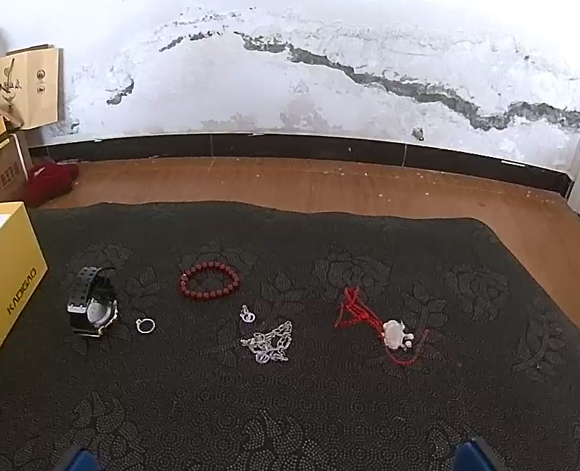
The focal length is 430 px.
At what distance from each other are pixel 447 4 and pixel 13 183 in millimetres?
1795

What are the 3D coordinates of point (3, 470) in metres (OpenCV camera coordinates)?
(-0.262, 0.197, 0.283)

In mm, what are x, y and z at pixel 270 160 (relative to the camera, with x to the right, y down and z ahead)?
(-77, -315, 1775)

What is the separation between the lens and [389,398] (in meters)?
0.37

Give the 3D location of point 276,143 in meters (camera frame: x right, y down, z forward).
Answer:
(-0.053, -0.382, 1.753)

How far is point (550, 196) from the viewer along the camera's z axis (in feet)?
5.67

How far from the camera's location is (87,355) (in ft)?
1.31

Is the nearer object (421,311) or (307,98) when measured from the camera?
(421,311)

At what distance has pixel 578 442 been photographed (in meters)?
0.32

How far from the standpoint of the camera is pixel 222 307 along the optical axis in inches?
18.15

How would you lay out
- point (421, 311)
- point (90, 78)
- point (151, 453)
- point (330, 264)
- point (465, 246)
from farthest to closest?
point (90, 78), point (465, 246), point (330, 264), point (421, 311), point (151, 453)

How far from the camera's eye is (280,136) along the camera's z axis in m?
1.73

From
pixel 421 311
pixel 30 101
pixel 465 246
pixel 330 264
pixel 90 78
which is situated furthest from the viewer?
pixel 90 78

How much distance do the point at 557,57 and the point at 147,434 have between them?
1889 mm

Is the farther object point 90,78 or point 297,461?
point 90,78

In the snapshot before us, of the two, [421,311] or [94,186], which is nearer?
[421,311]

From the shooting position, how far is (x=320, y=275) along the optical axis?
0.51m

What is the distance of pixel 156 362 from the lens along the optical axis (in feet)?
1.30

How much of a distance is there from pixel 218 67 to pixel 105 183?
2.104 feet

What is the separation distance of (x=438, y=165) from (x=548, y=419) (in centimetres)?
152.3

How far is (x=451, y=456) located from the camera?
0.32m

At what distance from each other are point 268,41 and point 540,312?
1395 millimetres

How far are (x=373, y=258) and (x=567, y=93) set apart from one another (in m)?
1.59
